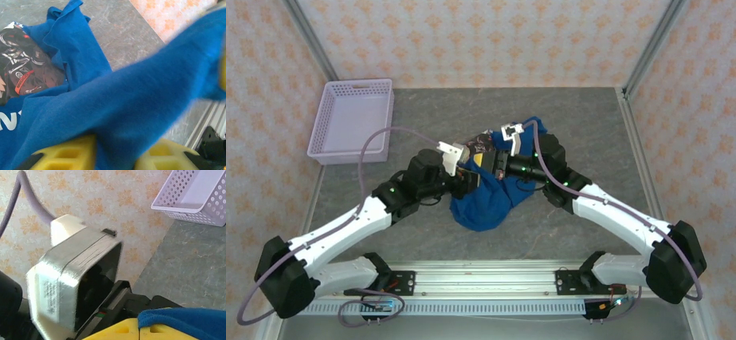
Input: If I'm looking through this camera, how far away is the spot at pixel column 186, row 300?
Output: About 464 mm.
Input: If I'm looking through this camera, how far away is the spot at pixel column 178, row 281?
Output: About 515 mm.
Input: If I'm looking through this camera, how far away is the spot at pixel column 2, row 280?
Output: About 173 mm.
